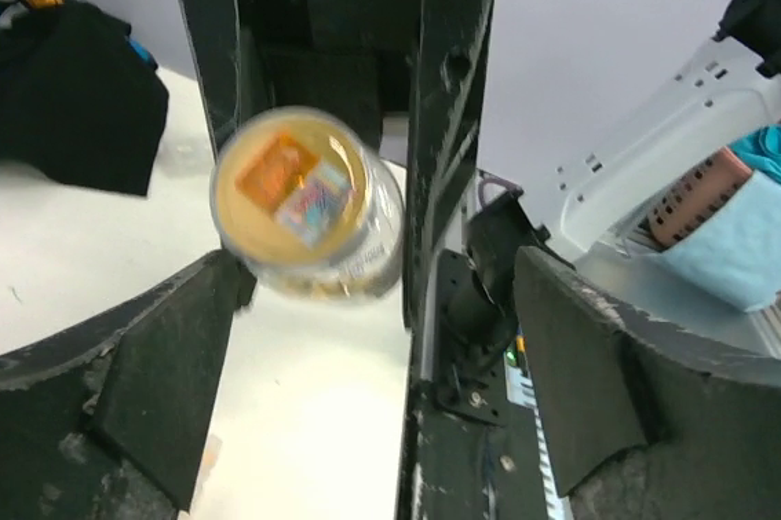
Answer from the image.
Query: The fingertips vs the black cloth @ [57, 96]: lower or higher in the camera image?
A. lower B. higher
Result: A.
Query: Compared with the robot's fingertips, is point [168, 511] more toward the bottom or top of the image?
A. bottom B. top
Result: A.
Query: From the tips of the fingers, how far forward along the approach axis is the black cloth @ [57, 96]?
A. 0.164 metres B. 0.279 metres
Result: B.
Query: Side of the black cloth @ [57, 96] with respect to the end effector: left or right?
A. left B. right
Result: A.
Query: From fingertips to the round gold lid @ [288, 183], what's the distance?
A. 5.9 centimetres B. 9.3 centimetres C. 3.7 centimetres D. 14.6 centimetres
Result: C.
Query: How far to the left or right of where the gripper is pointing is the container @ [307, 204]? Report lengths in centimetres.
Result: left: 1.5 centimetres
